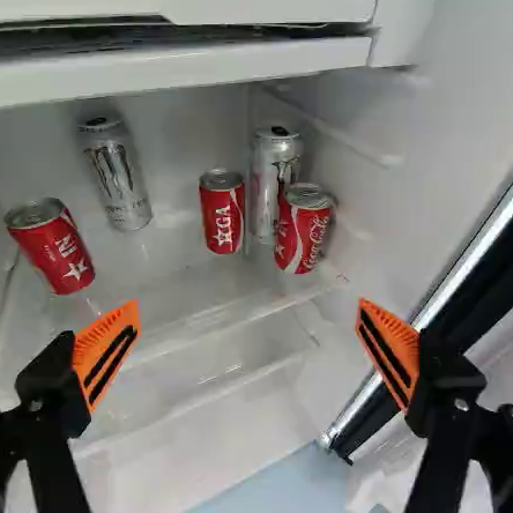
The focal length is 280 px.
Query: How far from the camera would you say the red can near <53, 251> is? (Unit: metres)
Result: 0.285 m, roughly.
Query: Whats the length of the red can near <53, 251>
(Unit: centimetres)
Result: Around 10.8 cm, longest side.
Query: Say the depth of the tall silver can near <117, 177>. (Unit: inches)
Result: About 14.0 in from the camera.
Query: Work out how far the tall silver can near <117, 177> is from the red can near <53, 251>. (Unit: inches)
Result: 4.8 in or so.
